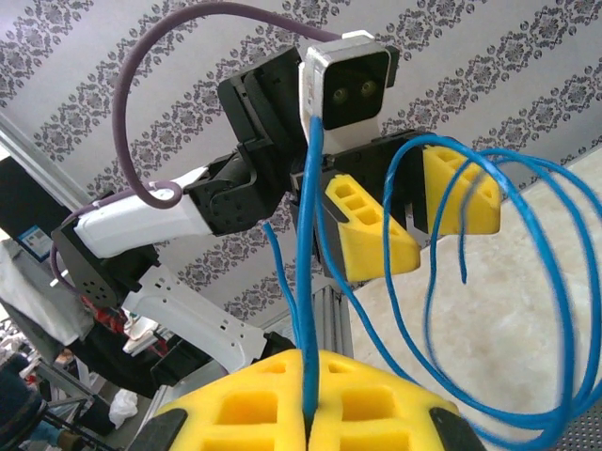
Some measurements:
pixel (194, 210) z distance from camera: 353 mm
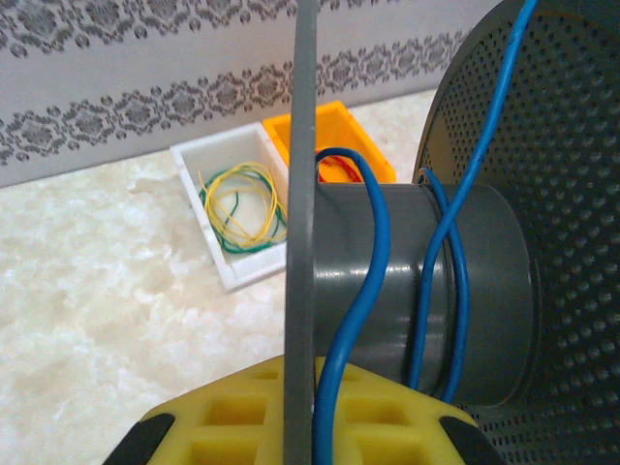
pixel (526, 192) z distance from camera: 113 mm
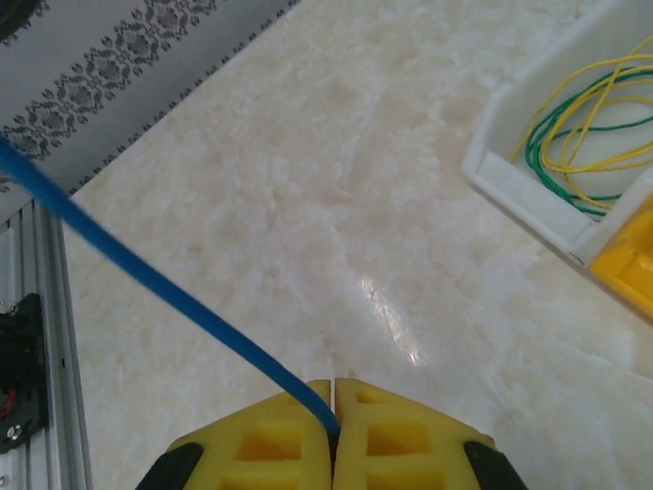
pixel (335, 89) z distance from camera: 476 mm
